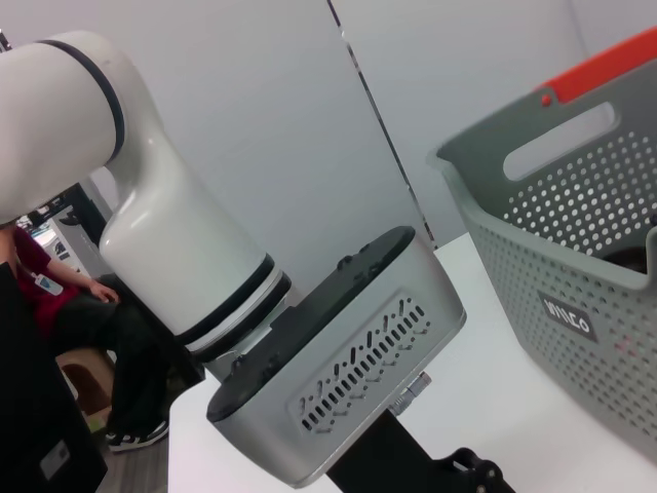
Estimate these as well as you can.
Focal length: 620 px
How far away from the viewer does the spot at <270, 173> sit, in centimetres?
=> 87.2 centimetres.
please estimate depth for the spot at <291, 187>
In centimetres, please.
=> 88.4 centimetres.
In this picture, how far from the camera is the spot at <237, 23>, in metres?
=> 0.812 metres.
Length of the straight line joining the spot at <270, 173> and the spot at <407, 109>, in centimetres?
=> 21.4 centimetres.
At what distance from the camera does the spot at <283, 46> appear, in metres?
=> 0.831 metres.
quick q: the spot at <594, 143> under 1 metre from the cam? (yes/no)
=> Yes.
